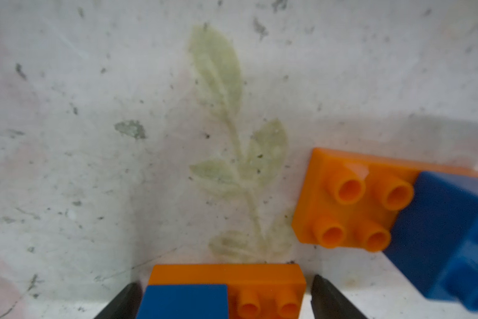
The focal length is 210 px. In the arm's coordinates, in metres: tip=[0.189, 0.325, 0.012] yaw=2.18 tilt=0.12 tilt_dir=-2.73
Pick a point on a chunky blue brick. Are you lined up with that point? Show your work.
Chunky blue brick: pixel (454, 236)
Going straight down, the gripper lands at: (226, 292)
Offset right in the image: about 0.060 m
Offset up in the image: about 0.046 m
Image right, in the arm's axes = (cos(yaw), sin(yaw)) = (cos(2.18), sin(2.18)) = (-0.572, 0.820)
Image up, in the arm's axes = (-sin(yaw), cos(yaw)) = (-0.820, -0.572)
Move = offset right * image right + offset up * image up = 0.060 * (-0.572, 0.820) + 0.046 * (-0.820, -0.572) = (-0.072, 0.023) m
Goal = tip + move = (0.189, 0.325) + (-0.072, 0.023) = (0.117, 0.348) m
Distance to move = sqrt((-0.072)^2 + 0.023^2) = 0.076 m
Lined up (within 0.02 m)? 0.076 >= 0.02, so no
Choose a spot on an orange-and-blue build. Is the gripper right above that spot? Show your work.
Orange-and-blue build: pixel (266, 274)
Going straight down, the gripper lands at: (226, 292)
Offset right in the image: about 0.016 m
Offset up in the image: about 0.014 m
Image right, in the arm's axes = (cos(yaw), sin(yaw)) = (cos(2.18), sin(2.18)) = (-0.572, 0.820)
Image up, in the arm's axes = (-sin(yaw), cos(yaw)) = (-0.820, -0.572)
Move = offset right * image right + offset up * image up = 0.016 * (-0.572, 0.820) + 0.014 * (-0.820, -0.572) = (-0.021, 0.005) m
Goal = tip + move = (0.189, 0.325) + (-0.021, 0.005) = (0.168, 0.330) m
Distance to move = sqrt((-0.021)^2 + 0.005^2) = 0.022 m
Lined up (within 0.02 m)? 0.022 >= 0.02, so no
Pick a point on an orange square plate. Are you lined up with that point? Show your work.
Orange square plate: pixel (347, 210)
Going straight down, the gripper lands at: (226, 292)
Offset right in the image: about 0.039 m
Offset up in the image: about 0.046 m
Image right, in the arm's axes = (cos(yaw), sin(yaw)) = (cos(2.18), sin(2.18)) = (-0.572, 0.820)
Image up, in the arm's axes = (-sin(yaw), cos(yaw)) = (-0.820, -0.572)
Move = offset right * image right + offset up * image up = 0.039 * (-0.572, 0.820) + 0.046 * (-0.820, -0.572) = (-0.060, 0.006) m
Goal = tip + move = (0.189, 0.325) + (-0.060, 0.006) = (0.129, 0.331) m
Distance to move = sqrt((-0.060)^2 + 0.006^2) = 0.060 m
Lined up (within 0.02 m)? 0.060 >= 0.02, so no
